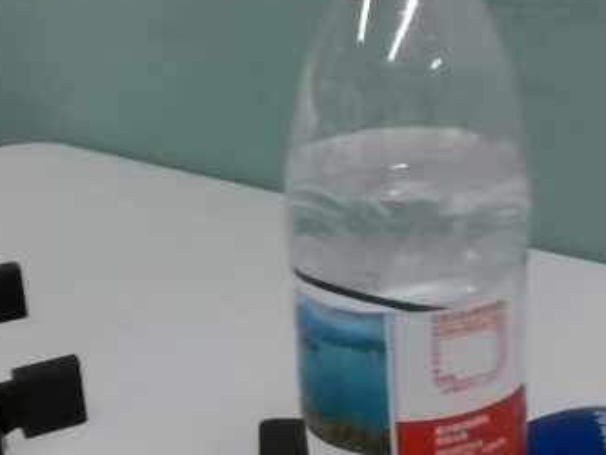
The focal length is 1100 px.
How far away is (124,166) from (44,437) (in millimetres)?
456

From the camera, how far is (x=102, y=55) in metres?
0.911

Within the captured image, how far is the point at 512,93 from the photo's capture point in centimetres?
28.7

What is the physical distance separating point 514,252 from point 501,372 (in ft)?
0.104

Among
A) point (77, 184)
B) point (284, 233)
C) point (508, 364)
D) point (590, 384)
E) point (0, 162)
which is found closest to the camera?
point (508, 364)

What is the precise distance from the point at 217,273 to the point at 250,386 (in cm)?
15.4

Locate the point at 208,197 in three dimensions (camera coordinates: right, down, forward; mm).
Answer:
(-69, -22, 801)

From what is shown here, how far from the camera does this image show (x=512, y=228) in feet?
0.929

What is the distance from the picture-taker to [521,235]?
0.943 ft

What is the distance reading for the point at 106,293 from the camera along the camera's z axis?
63.1 centimetres

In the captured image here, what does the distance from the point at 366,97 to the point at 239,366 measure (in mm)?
282

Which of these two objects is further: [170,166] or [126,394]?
[170,166]

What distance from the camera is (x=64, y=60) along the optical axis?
37.52 inches

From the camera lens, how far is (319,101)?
0.912ft

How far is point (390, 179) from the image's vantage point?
0.268 metres

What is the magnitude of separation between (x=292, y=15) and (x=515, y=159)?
0.481 metres

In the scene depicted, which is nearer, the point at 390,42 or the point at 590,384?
the point at 390,42

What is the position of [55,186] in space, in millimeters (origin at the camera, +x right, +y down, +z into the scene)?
(-194, -32, 858)

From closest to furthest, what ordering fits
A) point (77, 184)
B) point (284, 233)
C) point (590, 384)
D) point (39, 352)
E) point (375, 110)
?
point (375, 110), point (590, 384), point (39, 352), point (284, 233), point (77, 184)

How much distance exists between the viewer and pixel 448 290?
10.82 inches

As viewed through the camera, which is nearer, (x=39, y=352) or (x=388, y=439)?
(x=388, y=439)

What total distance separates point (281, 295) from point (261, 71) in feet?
0.737

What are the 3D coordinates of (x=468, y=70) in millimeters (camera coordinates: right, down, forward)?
(40, -38, 274)
